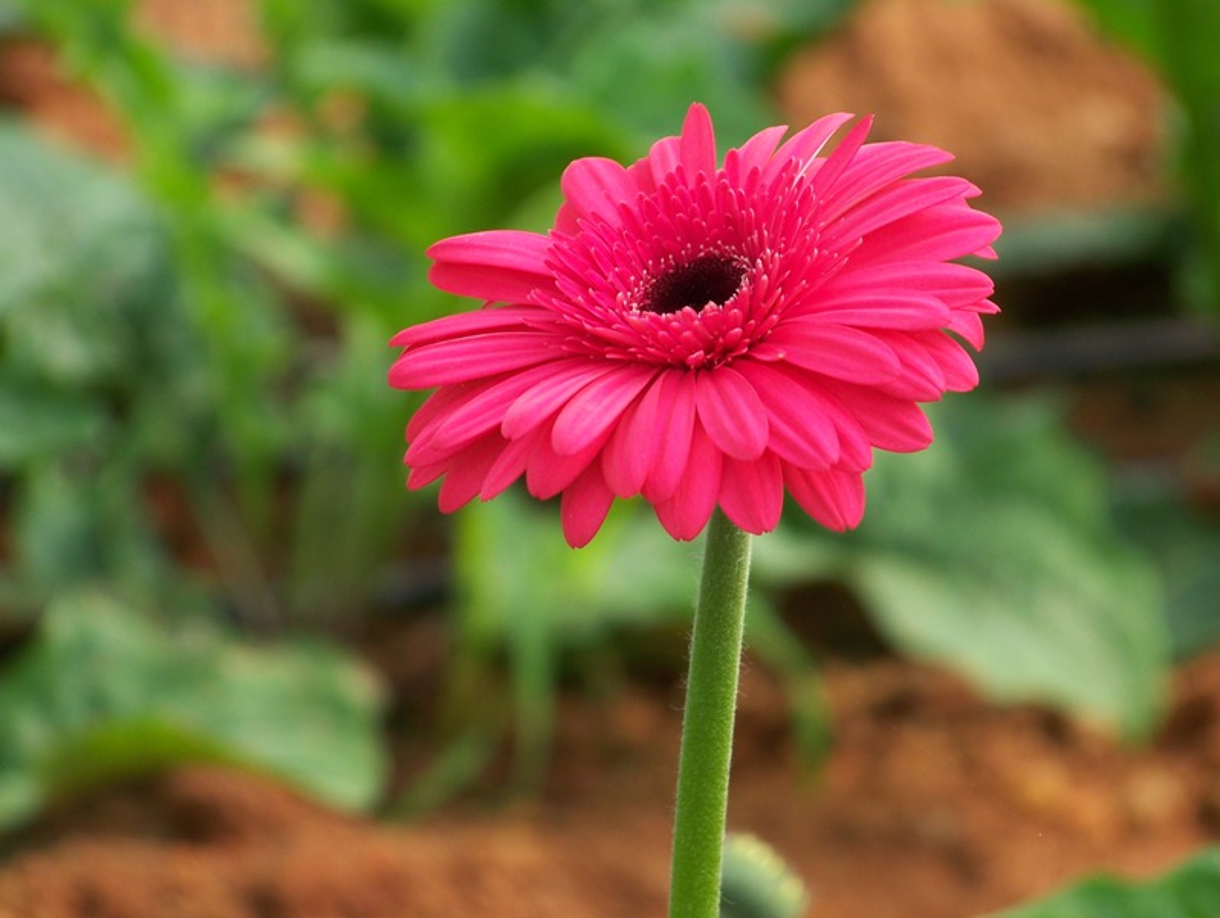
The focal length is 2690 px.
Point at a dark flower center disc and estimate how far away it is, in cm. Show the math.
Position in the image: (696, 285)
Opposite edges: (644, 302), (745, 268)
Span in the image = √((745 - 644)² + (302 - 268)²) = 107 px
True span ≈ 1.8 cm
Depth = focal length × true span / span in the image = 2690 × 1.8 / 107 = 45.3 cm
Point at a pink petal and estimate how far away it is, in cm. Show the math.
Position in the image: (895, 205)
Opposite edges: (823, 236), (965, 179)
Span in the image = √((965 - 823)² + (236 - 179)²) = 153 px
True span ≈ 2.5 cm
Depth = focal length × true span / span in the image = 2690 × 2.5 / 153 = 44.0 cm
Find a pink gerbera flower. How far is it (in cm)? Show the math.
Position in the image: (702, 331)
Opposite edges: (413, 418), (991, 253)
Span in the image = √((991 - 413)² + (418 - 253)²) = 601 px
True span ≈ 9.6 cm
Depth = focal length × true span / span in the image = 2690 × 9.6 / 601 = 43.0 cm
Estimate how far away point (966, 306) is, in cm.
42.4
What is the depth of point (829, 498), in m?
0.42
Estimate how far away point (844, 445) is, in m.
0.41
